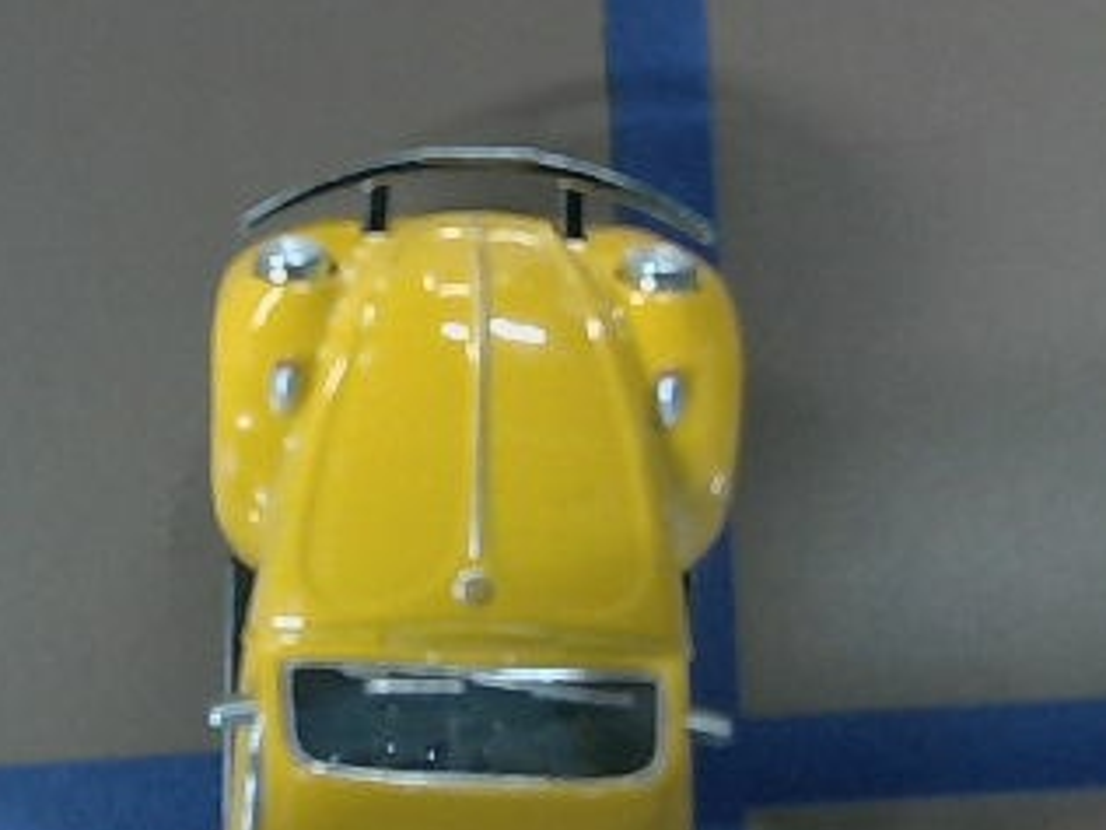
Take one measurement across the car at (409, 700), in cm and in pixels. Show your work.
True span ~ 4.0 cm
Edges: (226, 699), (691, 702)
Apparent span = sqrt((691 - 226)**2 + (702 - 699)**2) = 465 px
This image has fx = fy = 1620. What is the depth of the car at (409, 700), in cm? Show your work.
Depth = focal length * true span / apparent span = 1620 * 4.0 / 465 = 13.9 cm
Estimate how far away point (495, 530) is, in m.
0.134
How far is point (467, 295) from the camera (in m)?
0.138
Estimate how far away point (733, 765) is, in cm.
17.7
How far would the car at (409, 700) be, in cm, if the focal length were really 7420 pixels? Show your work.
Depth = focal length * true span / apparent span = 7420 * 4.0 / 465 = 63.8 cm
